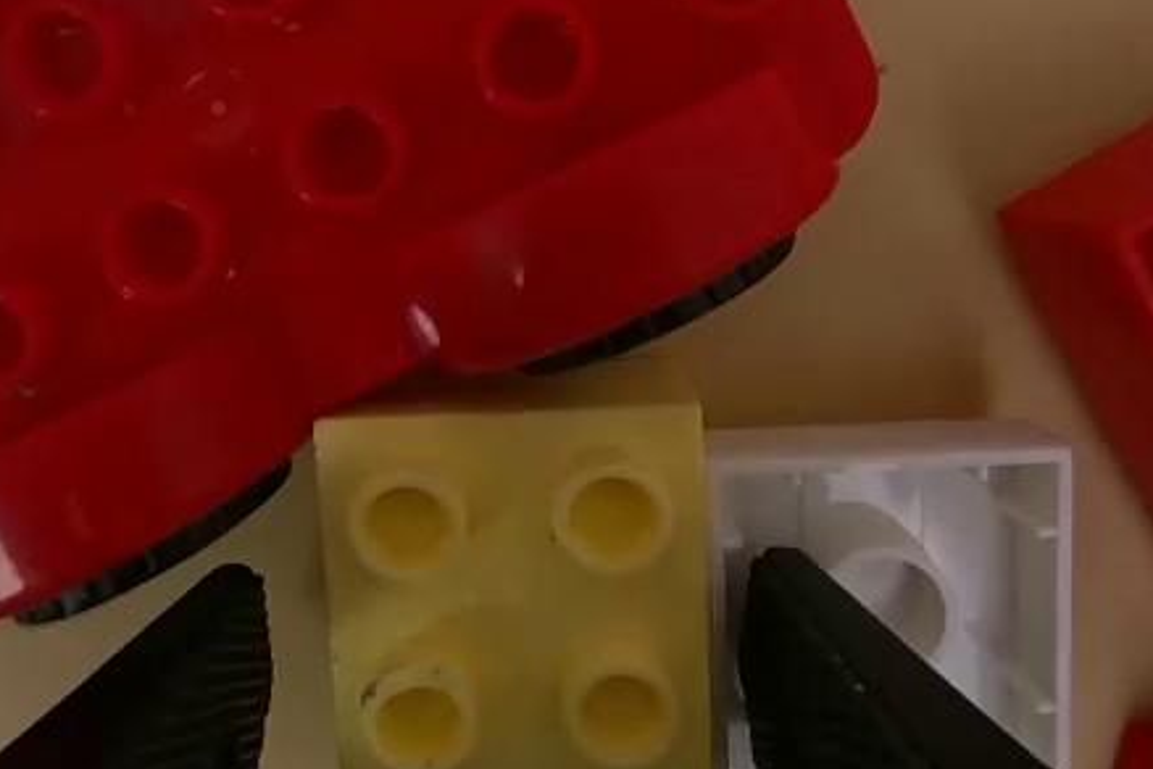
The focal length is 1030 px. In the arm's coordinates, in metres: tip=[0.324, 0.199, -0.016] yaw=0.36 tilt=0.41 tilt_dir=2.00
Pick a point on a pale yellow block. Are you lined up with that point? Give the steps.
Pale yellow block: pixel (522, 612)
Going straight down, the gripper lands at: (509, 614)
Gap right in the picture ~ 0.001 m
Gap up in the picture ~ 0.005 m
Picture right, in the arm's axes = (cos(yaw), sin(yaw)) = (cos(0.36), sin(0.36)) = (0.936, 0.352)
Picture up, in the arm's axes = (-sin(yaw), cos(yaw)) = (-0.352, 0.936)
Move = gap right * picture right + gap up * picture up = 0.001 * (0.936, 0.352) + 0.005 * (-0.352, 0.936) = (-0.001, 0.005) m
Goal = tip + move = (0.324, 0.199) + (-0.001, 0.005) = (0.323, 0.204) m
Length of the move = sqrt((-0.001)**2 + 0.005**2) = 0.005 m
Lined up (within 0.02 m)? 0.005 < 0.02, so yes
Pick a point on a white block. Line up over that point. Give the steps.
White block: pixel (1033, 612)
Going straight down, the gripper lands at: (509, 614)
Gap right in the picture ~ 0.049 m
Gap up in the picture ~ -0.001 m
Picture right, in the arm's axes = (cos(yaw), sin(yaw)) = (cos(0.36), sin(0.36)) = (0.936, 0.352)
Picture up, in the arm's axes = (-sin(yaw), cos(yaw)) = (-0.352, 0.936)
Move = gap right * picture right + gap up * picture up = 0.049 * (0.936, 0.352) + (-0.001) * (-0.352, 0.936) = (0.046, 0.016) m
Goal = tip + move = (0.324, 0.199) + (0.046, 0.016) = (0.370, 0.215) m
Length of the move = sqrt(0.046**2 + 0.016**2) = 0.049 m
Lined up to begin with (within 0.02 m)? 0.049 >= 0.02, so no
